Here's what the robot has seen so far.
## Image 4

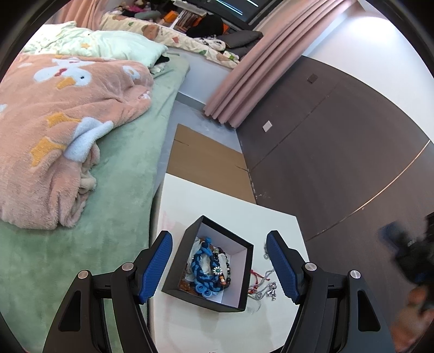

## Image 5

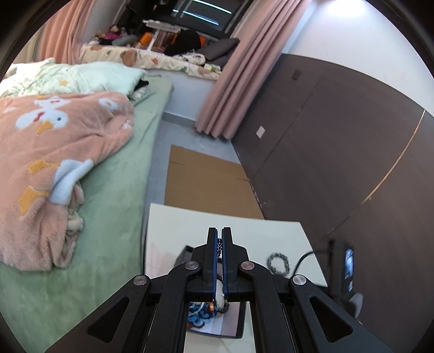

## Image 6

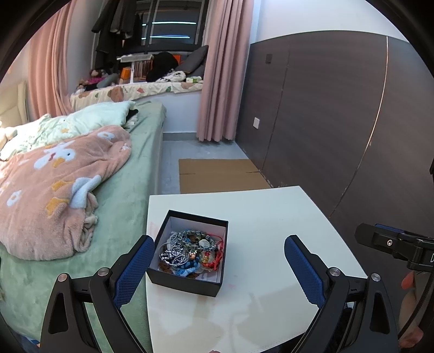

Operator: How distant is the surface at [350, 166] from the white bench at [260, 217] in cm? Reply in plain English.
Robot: I get 56.9 cm.
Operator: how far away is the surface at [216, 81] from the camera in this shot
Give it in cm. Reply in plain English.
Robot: Somewhere near 133.3 cm.
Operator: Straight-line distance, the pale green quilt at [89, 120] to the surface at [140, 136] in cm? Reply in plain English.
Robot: Somewhere around 30.8 cm.
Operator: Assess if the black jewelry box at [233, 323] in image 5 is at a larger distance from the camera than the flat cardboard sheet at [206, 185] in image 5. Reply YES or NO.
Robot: NO
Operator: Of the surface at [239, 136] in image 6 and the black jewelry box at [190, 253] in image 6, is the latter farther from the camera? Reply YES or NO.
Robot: NO
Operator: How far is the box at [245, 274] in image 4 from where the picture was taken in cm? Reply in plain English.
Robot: That's 23.1 cm.
